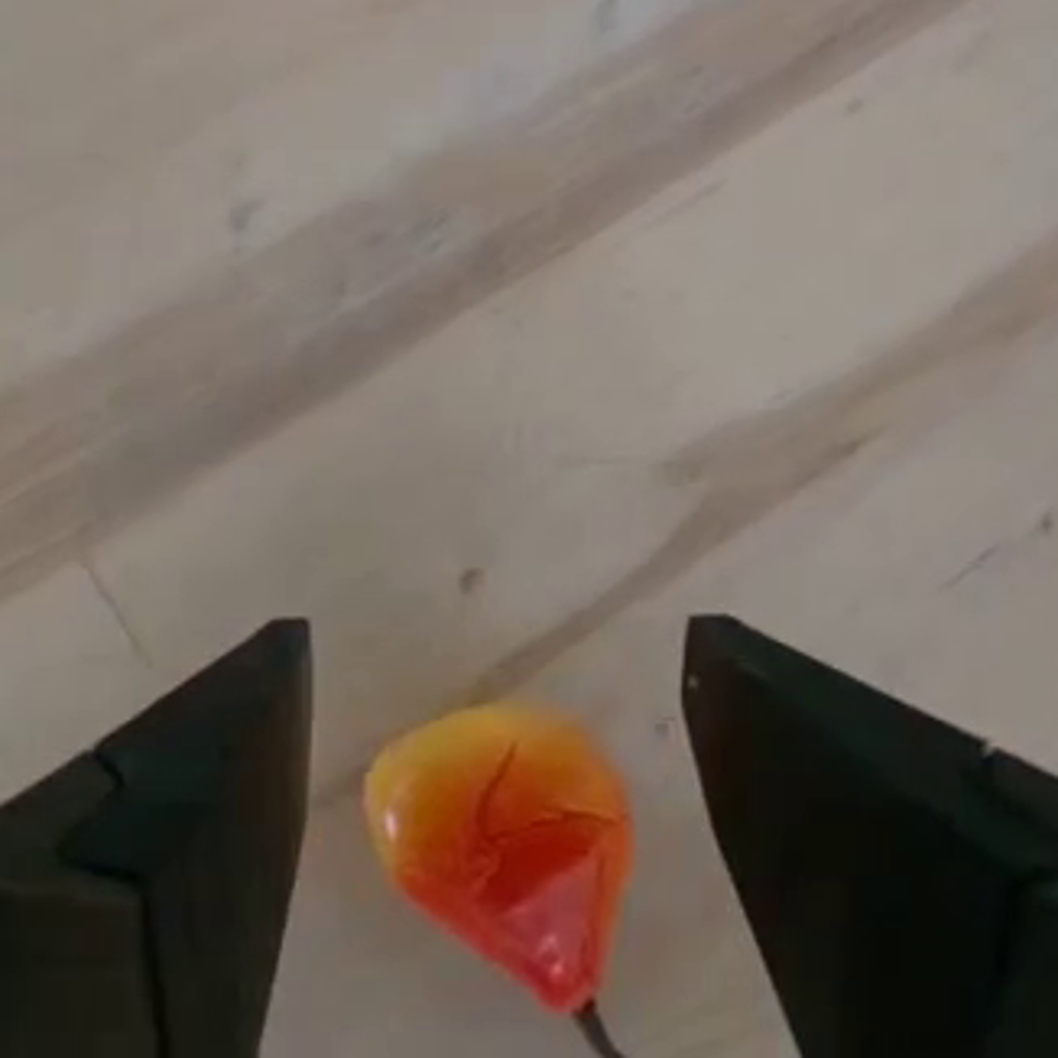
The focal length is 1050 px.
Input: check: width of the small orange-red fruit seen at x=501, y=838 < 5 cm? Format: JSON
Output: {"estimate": true}
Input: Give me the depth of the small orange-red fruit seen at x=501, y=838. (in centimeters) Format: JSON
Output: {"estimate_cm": 11.4}
